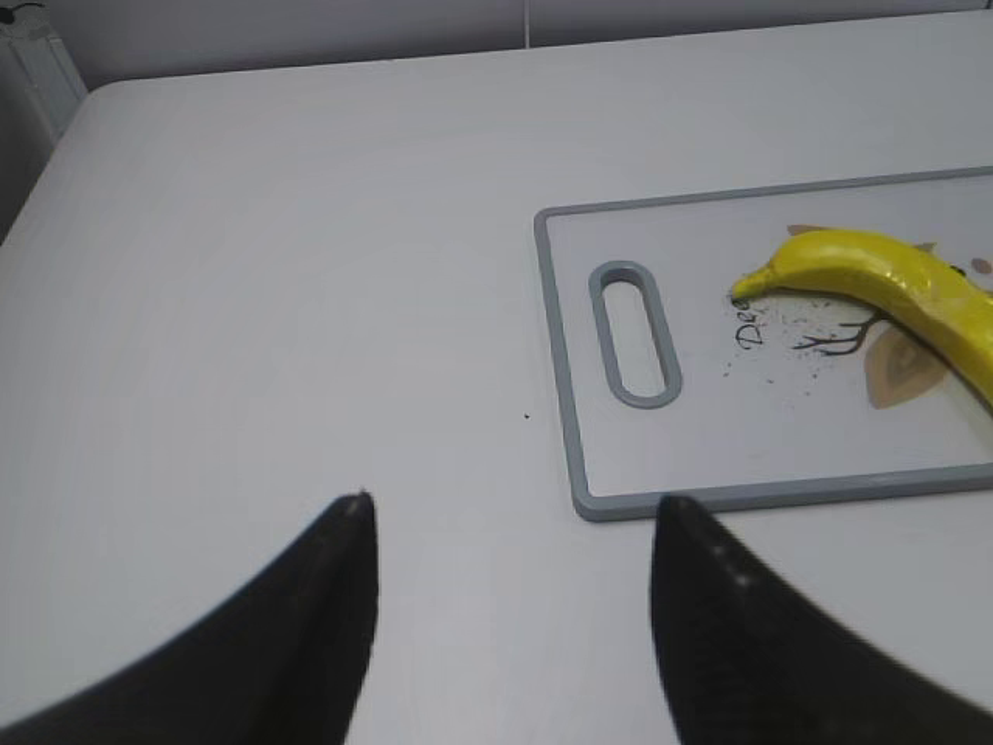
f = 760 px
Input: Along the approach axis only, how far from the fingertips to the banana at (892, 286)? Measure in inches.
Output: Looks like 11.9 in.
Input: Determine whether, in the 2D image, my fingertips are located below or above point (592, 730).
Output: In the 2D image, the fingertips are above point (592, 730).
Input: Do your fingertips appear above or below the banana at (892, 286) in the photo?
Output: The fingertips appear below the banana at (892, 286) in the photo.
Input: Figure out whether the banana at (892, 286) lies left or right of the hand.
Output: It's right for the banana at (892, 286).
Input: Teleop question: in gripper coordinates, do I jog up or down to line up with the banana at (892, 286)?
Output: Move down.
